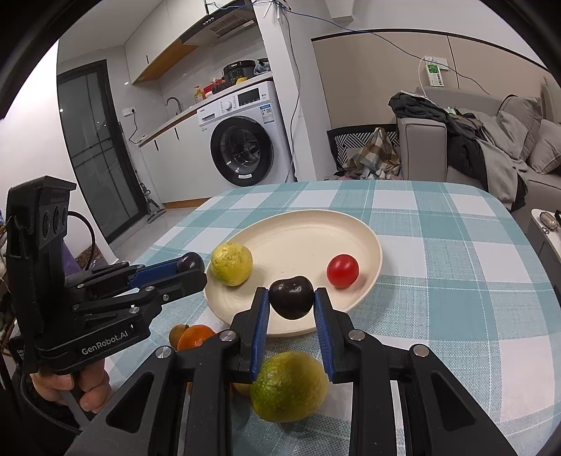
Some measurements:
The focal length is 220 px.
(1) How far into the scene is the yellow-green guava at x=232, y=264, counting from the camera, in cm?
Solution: Depth: 22 centimeters.
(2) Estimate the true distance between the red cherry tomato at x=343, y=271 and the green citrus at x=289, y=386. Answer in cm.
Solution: Best guess: 12 centimeters.
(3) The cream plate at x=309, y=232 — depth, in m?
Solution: 0.29 meters from the camera.
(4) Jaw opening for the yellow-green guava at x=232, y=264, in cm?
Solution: Looks like 5 centimeters.
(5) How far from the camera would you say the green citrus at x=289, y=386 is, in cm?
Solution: Depth: 10 centimeters.
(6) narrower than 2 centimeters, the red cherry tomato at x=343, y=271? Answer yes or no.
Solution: no
